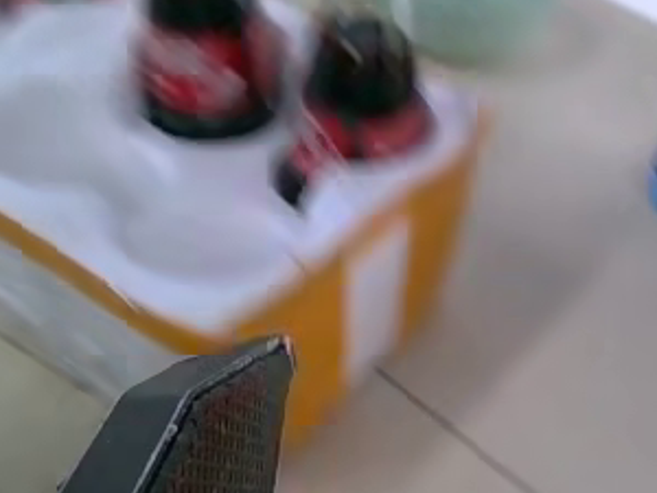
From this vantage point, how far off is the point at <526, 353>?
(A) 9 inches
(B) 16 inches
(B) 16 inches

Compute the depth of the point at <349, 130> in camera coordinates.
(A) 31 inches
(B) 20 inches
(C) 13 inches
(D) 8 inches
(C) 13 inches

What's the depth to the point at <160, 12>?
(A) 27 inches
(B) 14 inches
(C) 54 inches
(B) 14 inches

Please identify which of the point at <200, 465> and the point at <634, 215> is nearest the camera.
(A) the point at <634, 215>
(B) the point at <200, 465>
(B) the point at <200, 465>

